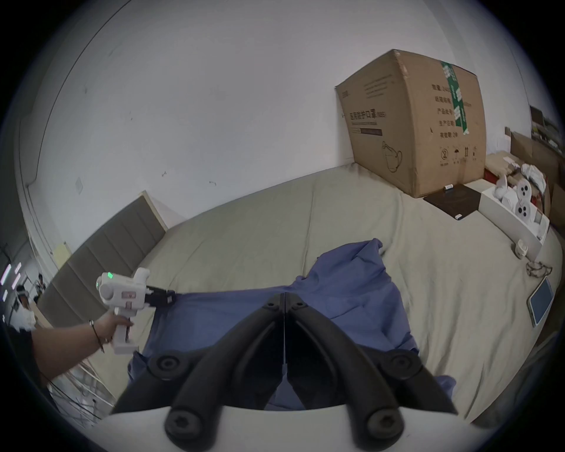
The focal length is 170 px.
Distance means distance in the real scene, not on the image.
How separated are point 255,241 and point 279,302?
47.5cm

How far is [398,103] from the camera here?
13.75 inches

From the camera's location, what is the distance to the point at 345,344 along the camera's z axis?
0.182 ft

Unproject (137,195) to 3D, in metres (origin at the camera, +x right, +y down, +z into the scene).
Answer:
(-1.226, -0.262, 1.046)

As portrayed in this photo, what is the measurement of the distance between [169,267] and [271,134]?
89.8 centimetres

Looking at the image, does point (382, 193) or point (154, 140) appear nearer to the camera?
point (382, 193)

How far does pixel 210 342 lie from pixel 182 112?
1.20 metres

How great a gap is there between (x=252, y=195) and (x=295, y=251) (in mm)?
674

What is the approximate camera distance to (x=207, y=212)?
108.0 centimetres

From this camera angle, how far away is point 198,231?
85.0cm

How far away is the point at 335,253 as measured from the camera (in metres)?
0.36

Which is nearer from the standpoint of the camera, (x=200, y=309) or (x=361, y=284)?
(x=361, y=284)

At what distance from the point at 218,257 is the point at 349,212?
47.1cm

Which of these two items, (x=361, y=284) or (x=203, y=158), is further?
(x=203, y=158)

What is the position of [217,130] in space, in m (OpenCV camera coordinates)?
(-0.402, -0.591, 0.870)

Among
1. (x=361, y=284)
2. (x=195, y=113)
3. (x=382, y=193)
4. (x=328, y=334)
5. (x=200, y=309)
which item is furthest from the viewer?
(x=195, y=113)

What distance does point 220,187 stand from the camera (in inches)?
41.95

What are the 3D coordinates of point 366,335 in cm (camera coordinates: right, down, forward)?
(12.8, 16.6, 19.7)

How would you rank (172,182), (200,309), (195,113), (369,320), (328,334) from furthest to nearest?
(172,182)
(195,113)
(200,309)
(369,320)
(328,334)

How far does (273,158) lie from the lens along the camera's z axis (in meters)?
0.98

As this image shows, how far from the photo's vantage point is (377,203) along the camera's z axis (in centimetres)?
50.6

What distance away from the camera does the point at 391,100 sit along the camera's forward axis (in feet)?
1.21

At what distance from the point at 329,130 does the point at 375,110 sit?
0.42 metres
